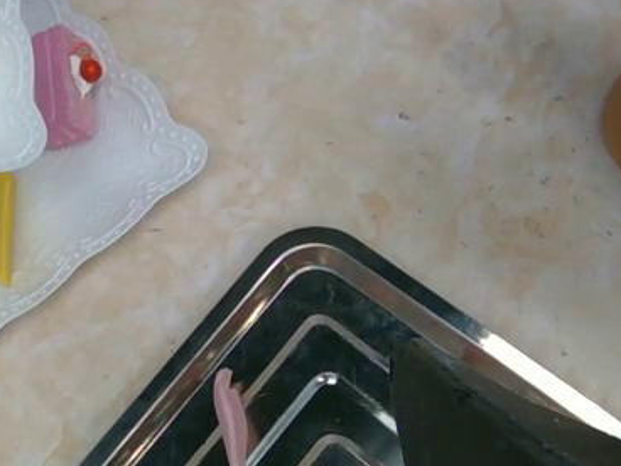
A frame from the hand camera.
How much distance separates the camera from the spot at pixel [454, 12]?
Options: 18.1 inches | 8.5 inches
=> 18.1 inches
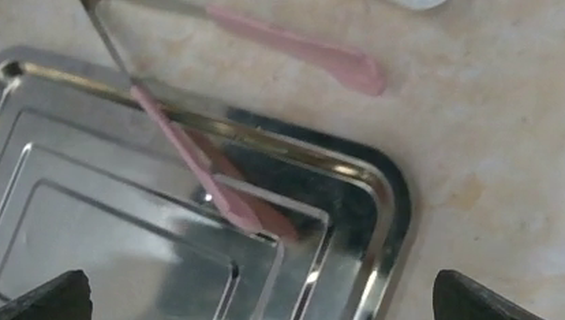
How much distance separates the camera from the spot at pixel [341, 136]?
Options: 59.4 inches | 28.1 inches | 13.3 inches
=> 13.3 inches
